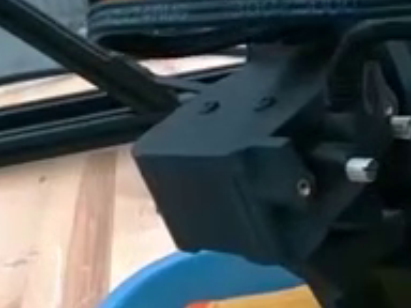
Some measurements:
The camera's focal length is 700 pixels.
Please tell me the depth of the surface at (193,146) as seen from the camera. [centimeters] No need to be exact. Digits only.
17
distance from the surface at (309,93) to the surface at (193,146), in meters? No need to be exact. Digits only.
0.03
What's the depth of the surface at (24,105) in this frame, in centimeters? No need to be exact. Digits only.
55
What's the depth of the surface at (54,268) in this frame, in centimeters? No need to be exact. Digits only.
38
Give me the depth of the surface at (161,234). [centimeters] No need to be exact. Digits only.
39
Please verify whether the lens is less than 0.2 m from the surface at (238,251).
Yes.
